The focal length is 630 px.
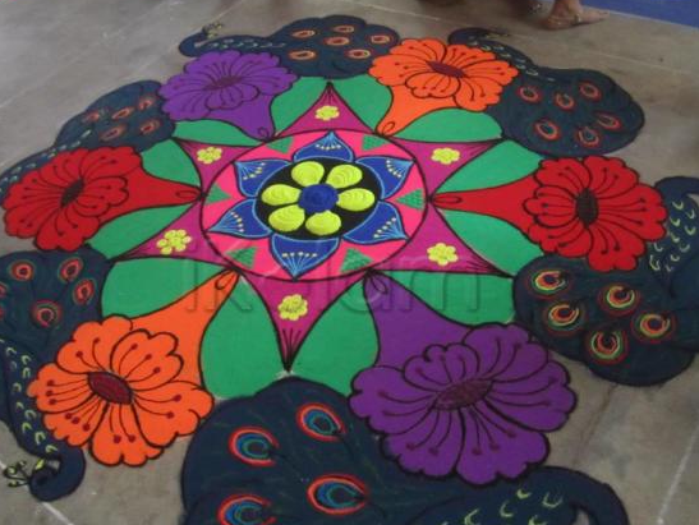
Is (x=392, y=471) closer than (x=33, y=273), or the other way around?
(x=392, y=471)

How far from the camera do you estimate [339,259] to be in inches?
70.1

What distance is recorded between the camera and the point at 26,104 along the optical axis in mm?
2406

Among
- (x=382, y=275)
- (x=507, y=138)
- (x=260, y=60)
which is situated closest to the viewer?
(x=382, y=275)

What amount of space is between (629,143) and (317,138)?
1008mm

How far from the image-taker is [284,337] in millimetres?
1616

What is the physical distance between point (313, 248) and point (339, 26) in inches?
50.5

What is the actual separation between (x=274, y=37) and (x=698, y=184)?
1.68 m

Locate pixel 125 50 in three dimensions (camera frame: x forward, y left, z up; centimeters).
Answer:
(264, 94, 89)

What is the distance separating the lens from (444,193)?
1.94 metres

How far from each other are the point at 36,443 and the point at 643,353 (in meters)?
1.45

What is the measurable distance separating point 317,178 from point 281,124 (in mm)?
329

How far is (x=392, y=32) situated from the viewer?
261cm

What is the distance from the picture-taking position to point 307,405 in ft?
4.88

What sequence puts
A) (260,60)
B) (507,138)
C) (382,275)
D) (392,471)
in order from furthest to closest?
(260,60) → (507,138) → (382,275) → (392,471)

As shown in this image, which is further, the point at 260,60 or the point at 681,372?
the point at 260,60

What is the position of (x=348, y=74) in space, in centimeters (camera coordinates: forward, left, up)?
(241, 1, 71)

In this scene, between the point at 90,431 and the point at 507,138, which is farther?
the point at 507,138

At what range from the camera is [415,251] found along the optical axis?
70.5 inches

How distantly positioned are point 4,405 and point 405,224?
1.16m

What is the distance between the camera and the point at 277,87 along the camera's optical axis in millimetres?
2379

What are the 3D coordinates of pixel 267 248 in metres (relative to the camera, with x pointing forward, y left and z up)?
(1.82, 0.24, 0.04)

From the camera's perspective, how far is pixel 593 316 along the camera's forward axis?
63.6 inches
